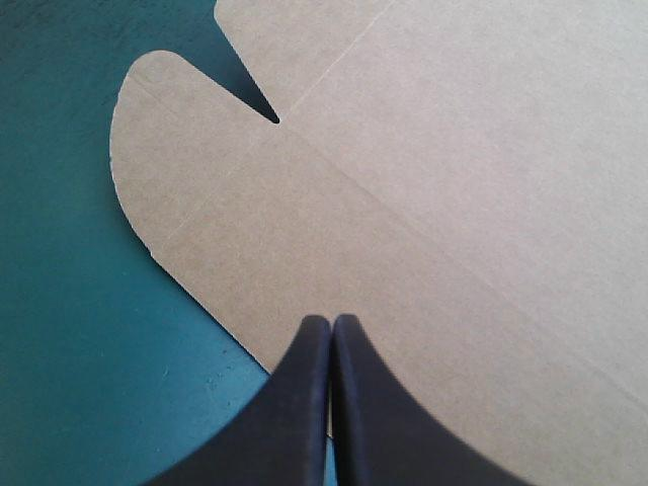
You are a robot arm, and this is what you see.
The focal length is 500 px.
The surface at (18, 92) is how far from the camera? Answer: 33.3 centimeters from the camera.
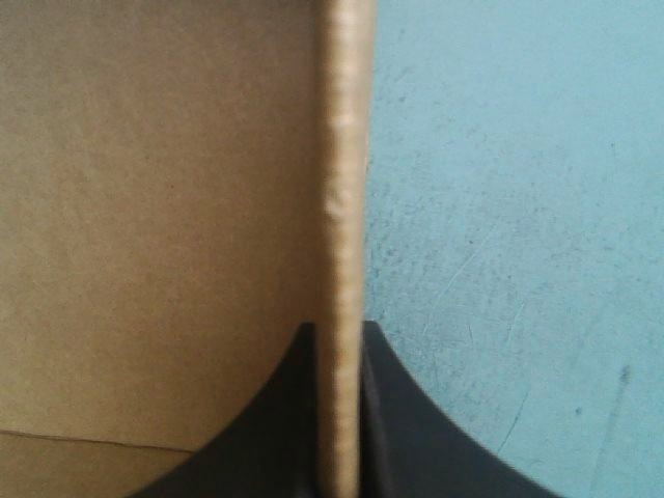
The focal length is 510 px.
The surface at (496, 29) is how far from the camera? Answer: 35.6 centimeters from the camera.
